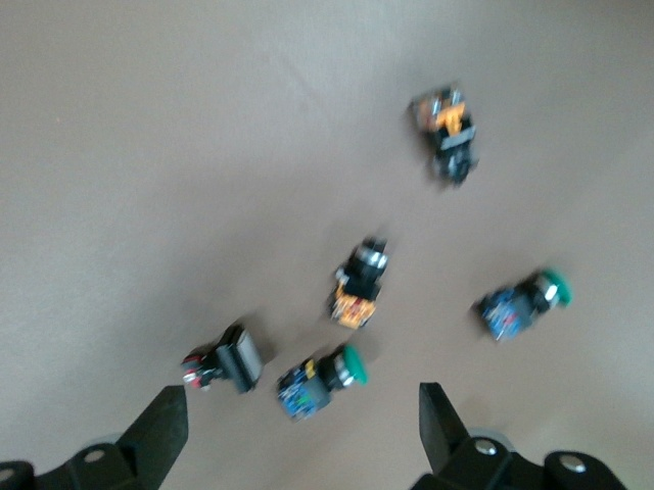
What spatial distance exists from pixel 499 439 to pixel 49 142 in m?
0.509

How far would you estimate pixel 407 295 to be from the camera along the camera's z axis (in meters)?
0.368

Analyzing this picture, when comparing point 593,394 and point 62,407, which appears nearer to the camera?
point 62,407

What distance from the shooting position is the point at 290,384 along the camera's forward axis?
351mm

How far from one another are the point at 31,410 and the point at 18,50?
299 millimetres

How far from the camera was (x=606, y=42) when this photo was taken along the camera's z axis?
33.1 centimetres

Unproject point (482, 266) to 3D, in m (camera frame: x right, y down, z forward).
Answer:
(0.144, 0.019, 0.371)

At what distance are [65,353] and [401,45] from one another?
38.3 cm

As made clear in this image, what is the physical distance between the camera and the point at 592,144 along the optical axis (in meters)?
0.353

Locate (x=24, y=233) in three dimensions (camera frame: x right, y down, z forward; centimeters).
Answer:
(-24.3, -1.1, 31.1)

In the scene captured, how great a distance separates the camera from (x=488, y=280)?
375 millimetres

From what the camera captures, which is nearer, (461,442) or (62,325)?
(461,442)

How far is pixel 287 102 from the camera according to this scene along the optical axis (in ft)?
1.021

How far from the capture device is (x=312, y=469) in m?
0.406

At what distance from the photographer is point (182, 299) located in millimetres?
342

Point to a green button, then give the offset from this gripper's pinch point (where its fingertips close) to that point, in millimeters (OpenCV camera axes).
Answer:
(319, 380), offset (2, 58, 185)

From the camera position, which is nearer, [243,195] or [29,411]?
[243,195]

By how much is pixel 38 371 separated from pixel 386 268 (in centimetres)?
31.9
